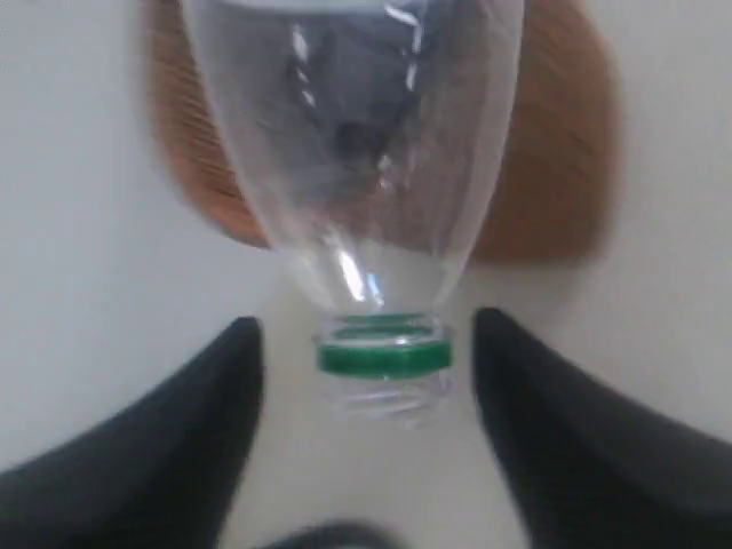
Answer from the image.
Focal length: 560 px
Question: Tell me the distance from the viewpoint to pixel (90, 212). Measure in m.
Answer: 0.331 meters

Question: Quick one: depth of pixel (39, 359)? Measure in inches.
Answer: 14.0 inches

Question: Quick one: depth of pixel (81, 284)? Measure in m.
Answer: 0.342 meters

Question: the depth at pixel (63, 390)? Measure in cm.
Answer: 35.8 centimeters

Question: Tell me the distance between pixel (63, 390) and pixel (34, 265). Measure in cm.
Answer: 8.1 centimeters

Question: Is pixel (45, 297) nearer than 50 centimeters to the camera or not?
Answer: yes

